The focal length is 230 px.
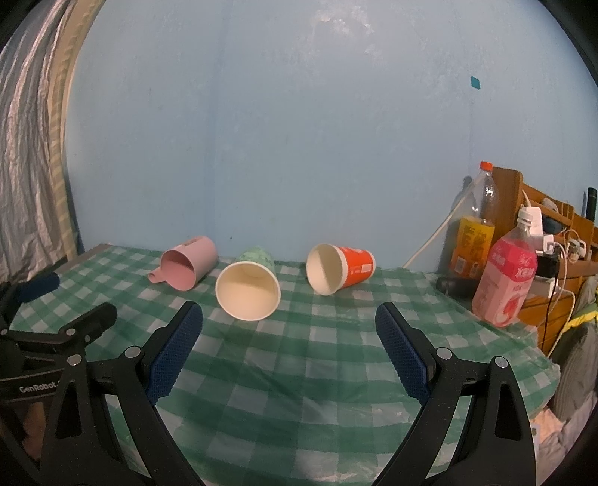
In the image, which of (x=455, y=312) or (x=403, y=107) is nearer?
(x=455, y=312)

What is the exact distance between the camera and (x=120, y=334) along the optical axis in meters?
0.222

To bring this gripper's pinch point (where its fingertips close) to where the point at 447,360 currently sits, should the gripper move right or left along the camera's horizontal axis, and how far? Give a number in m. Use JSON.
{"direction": "right", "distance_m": 0.056}

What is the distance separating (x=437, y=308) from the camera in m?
0.320

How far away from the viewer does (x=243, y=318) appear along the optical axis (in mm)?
295

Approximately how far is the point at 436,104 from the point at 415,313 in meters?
0.409

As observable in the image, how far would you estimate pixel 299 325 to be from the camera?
29.6 centimetres

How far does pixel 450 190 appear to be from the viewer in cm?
39.7

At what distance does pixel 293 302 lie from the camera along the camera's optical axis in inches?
13.67

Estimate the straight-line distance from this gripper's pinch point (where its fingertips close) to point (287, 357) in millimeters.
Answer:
146

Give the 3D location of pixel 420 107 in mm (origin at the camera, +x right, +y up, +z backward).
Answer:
(258, 269, -347)

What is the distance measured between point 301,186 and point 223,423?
1.274 ft

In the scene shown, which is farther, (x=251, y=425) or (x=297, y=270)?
(x=297, y=270)

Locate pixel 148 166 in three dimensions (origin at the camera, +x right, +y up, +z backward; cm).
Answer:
(-31.8, 17.0, -42.5)

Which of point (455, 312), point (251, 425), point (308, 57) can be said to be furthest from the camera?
point (308, 57)

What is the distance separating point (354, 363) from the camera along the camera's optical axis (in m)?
0.230

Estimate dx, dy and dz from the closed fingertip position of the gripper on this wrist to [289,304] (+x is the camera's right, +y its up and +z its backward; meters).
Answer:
(-0.002, -0.058, -0.211)

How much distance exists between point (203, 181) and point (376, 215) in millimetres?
352

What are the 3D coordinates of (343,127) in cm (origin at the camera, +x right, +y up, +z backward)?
(9.7, 21.1, -38.0)

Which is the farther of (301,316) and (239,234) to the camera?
(239,234)

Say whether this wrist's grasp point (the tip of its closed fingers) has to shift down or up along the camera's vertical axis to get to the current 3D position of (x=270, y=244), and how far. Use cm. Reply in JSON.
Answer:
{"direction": "up", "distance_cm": 3.3}

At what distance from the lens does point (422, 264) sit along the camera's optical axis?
45.4cm

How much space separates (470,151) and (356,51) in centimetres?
32.0

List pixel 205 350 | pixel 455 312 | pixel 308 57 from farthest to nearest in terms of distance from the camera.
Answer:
pixel 308 57
pixel 455 312
pixel 205 350

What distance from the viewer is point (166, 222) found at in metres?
0.466

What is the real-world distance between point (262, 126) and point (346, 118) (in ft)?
0.514

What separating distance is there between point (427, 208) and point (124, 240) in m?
0.724
